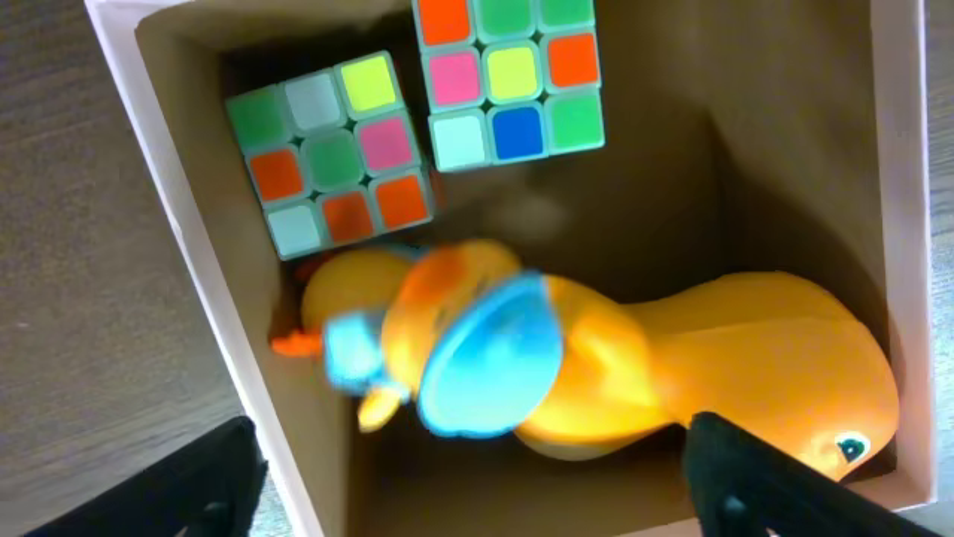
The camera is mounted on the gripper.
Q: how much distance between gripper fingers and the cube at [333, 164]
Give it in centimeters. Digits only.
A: 10.5
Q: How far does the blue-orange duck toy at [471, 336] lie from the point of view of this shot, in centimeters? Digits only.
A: 13.8
